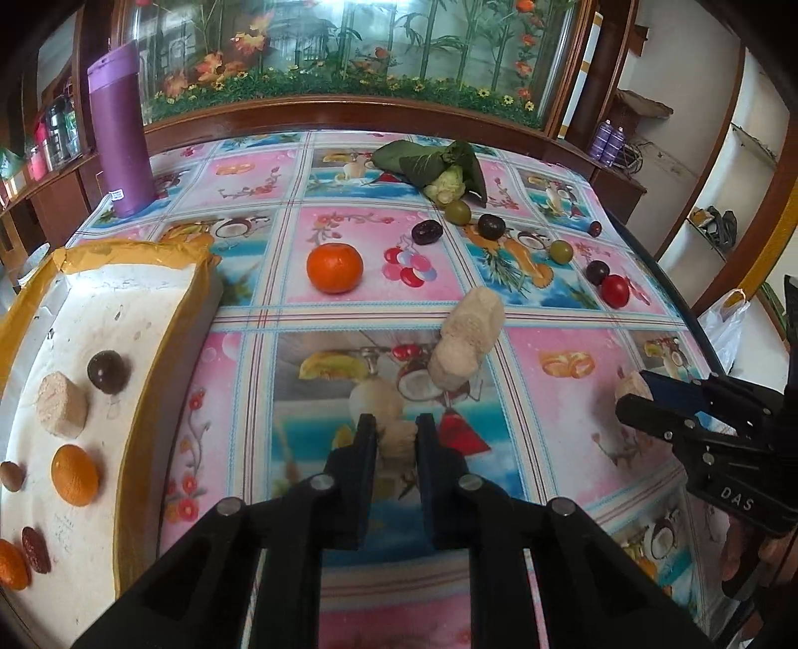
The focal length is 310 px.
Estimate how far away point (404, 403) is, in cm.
15.5
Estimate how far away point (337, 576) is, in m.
0.10
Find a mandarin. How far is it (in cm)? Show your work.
Pixel: (333, 266)
Edges: (306, 268), (363, 268)
Span in the image = 363 - 306 = 57 px
True span: about 3.5 cm
Depth = focal length * true span / span in the image = 310 * 3.5 / 57 = 19.0 cm
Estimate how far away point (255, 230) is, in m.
0.23
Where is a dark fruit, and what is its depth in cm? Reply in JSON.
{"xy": [428, 230], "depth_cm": 23.1}
